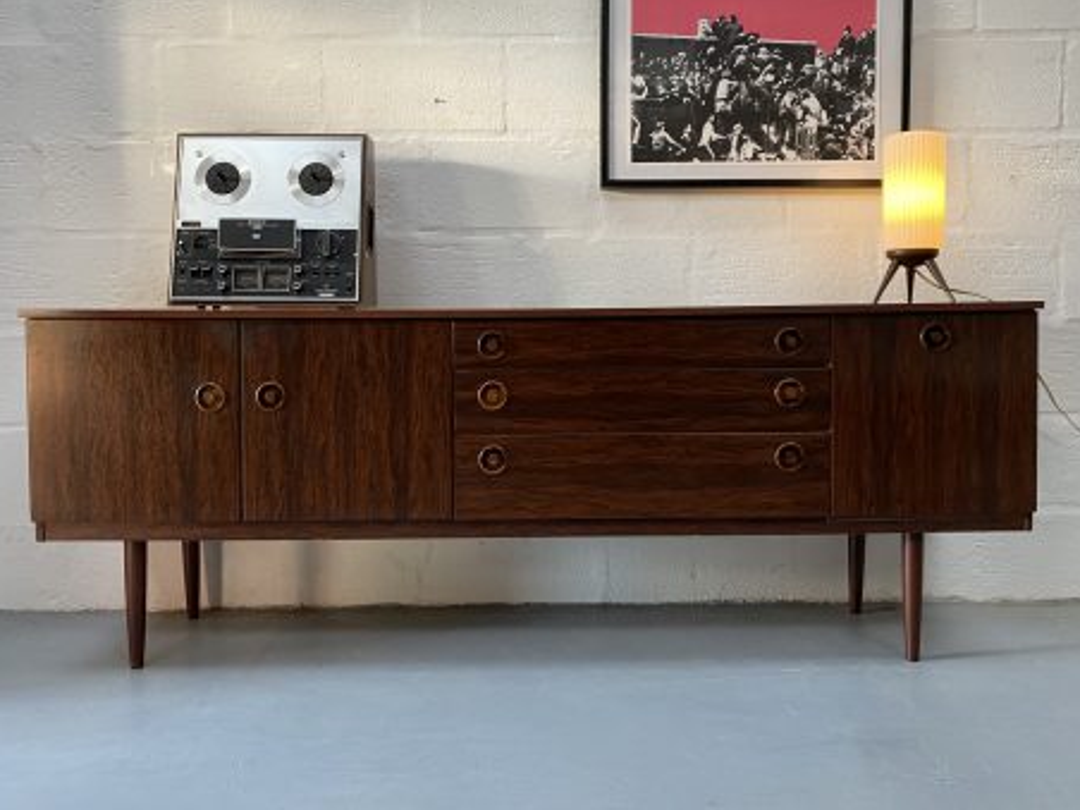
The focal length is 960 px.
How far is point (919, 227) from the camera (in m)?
2.031
